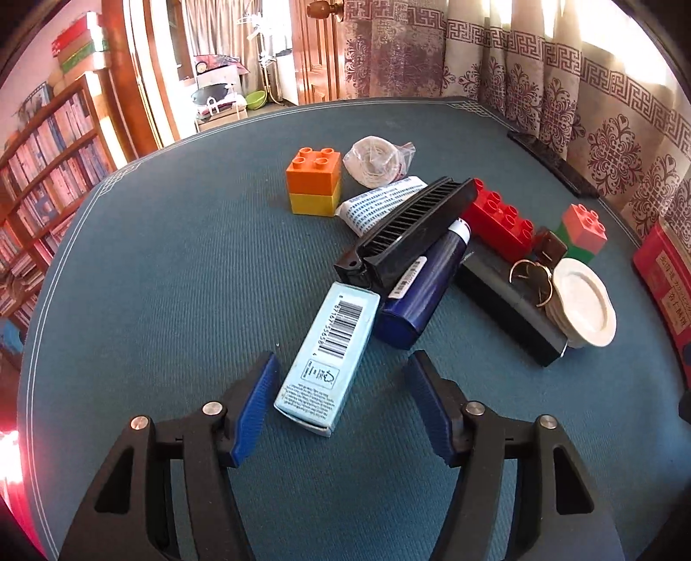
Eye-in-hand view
How much is the distance from the orange-and-yellow brick near column 314, row 186 to the red brick near column 501, row 220 (cm)? No need to be exact.
Answer: The orange-and-yellow brick near column 314, row 186 and the red brick near column 501, row 220 sit about 13 centimeters from each other.
How much is the distance from the black comb near column 406, row 233 to the light-blue carton near column 328, row 358 (cm)? No need to be exact.
Answer: The black comb near column 406, row 233 and the light-blue carton near column 328, row 358 sit about 7 centimeters from each other.
How much is the distance from the dark-blue tube near column 421, row 298 to the teal table mat near column 173, row 268 (cm)? No need to be exact.
Answer: The dark-blue tube near column 421, row 298 and the teal table mat near column 173, row 268 sit about 17 centimeters from each other.
How much is the distance from the spot at column 383, row 307 to the spot at column 115, row 259 (cm)? No need to be exact.
Answer: The spot at column 383, row 307 and the spot at column 115, row 259 sit about 24 centimeters from each other.
How much is the distance from the spot at column 219, row 313 to the spot at column 135, row 378 (cm)? No need to be exact.
Answer: The spot at column 219, row 313 and the spot at column 135, row 378 sit about 7 centimeters from each other.
How much is the distance from the spot at column 257, row 104 to the spot at column 239, row 90 (cm)? No need to be exact.
Answer: The spot at column 257, row 104 and the spot at column 239, row 90 sit about 43 centimeters from each other.
How far away from the viewer does the light-blue carton near column 328, row 358 sit (cm)? No need to be exact.
Answer: The distance between the lens and the light-blue carton near column 328, row 358 is 10 centimeters.
